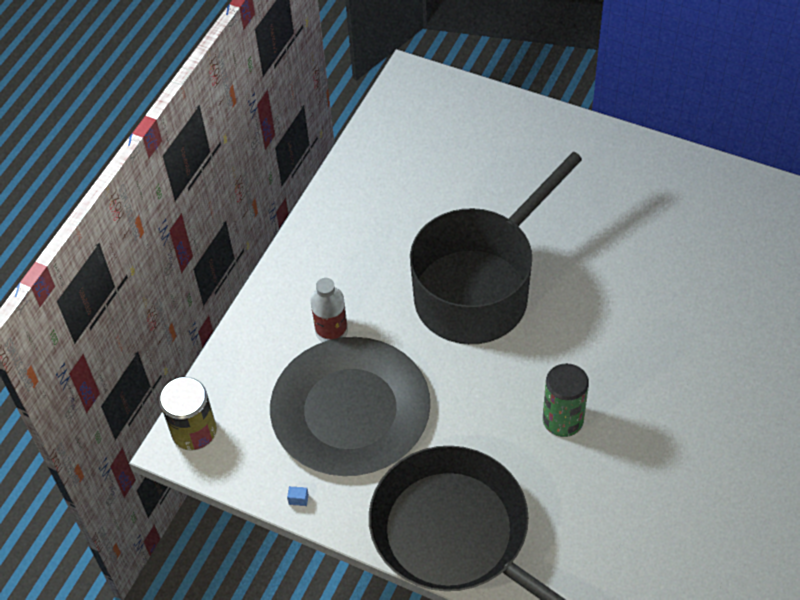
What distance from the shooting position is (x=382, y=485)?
214.2cm

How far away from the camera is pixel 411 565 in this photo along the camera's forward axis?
2105 mm

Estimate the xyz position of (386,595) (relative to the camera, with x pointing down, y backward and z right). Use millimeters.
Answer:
(594, -2828, -27)

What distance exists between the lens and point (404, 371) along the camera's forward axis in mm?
2289

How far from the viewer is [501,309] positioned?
226.0 centimetres

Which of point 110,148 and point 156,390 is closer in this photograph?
point 156,390

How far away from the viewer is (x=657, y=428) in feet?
7.300

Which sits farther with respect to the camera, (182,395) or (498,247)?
(498,247)

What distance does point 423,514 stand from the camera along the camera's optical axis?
2151 millimetres

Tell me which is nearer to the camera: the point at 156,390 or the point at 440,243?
the point at 440,243

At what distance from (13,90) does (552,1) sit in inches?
56.57

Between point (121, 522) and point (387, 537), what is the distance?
0.776 meters

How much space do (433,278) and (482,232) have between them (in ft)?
0.376

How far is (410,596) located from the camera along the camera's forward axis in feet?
9.267

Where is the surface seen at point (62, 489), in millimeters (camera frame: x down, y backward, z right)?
(330, -2451, -588)

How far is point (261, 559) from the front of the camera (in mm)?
2883

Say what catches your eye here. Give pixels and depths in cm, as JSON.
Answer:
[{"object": "bottle", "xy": [328, 311], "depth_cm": 226.3}, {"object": "block", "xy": [297, 496], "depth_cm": 215.3}]

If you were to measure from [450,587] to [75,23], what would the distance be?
2297 mm
